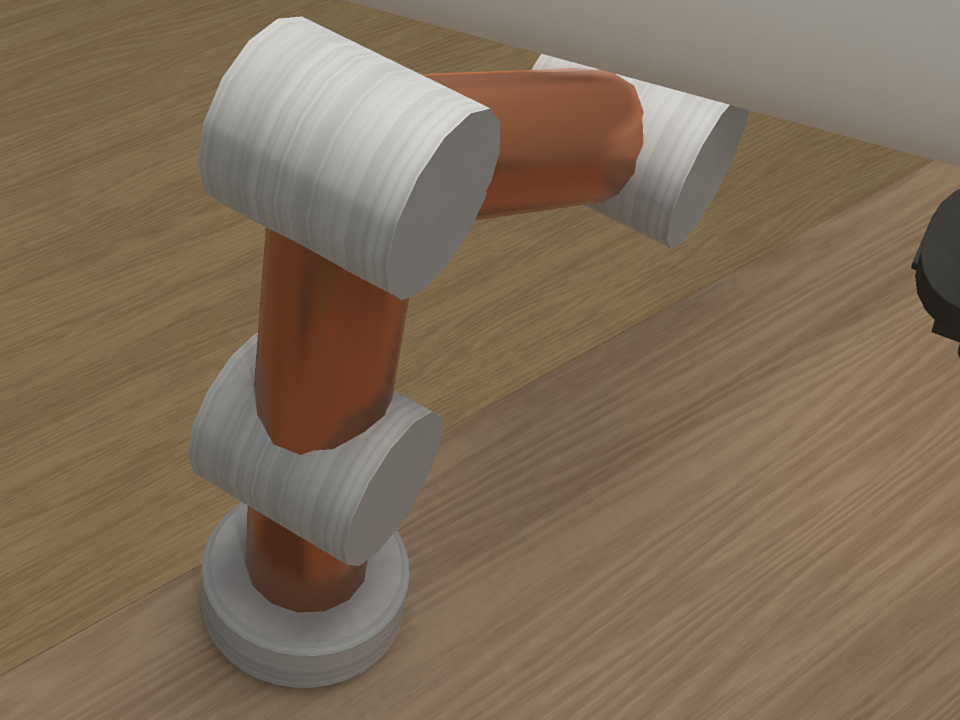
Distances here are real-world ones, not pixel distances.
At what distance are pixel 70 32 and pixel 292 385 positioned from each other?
1.643 meters

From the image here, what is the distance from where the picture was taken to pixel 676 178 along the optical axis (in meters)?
0.634

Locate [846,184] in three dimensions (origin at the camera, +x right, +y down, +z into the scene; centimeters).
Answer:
(49.1, -23.5, 210.5)

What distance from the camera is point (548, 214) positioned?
6.514ft

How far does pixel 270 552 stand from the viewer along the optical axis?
0.681m

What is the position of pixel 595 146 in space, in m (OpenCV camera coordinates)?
(0.045, -0.083, 0.614)

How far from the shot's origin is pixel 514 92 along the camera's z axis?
587 mm

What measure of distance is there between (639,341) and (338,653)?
0.947 feet

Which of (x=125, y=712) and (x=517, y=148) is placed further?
(x=125, y=712)

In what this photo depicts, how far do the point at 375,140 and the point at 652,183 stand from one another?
163 millimetres

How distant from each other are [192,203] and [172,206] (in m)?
0.025

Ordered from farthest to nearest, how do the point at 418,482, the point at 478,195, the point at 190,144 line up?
the point at 190,144
the point at 418,482
the point at 478,195

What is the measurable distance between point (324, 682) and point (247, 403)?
154 millimetres

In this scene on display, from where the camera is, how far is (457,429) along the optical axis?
83.6 cm

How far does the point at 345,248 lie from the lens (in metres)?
0.529

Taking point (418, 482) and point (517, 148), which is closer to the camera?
point (517, 148)

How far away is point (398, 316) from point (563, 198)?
85 millimetres

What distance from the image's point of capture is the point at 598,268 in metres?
1.930

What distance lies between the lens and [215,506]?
1.613 m

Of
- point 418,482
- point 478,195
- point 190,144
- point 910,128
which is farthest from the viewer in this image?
point 190,144

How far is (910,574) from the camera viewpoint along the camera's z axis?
2.658 ft

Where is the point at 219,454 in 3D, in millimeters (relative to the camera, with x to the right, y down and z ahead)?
(-106, 39, 641)
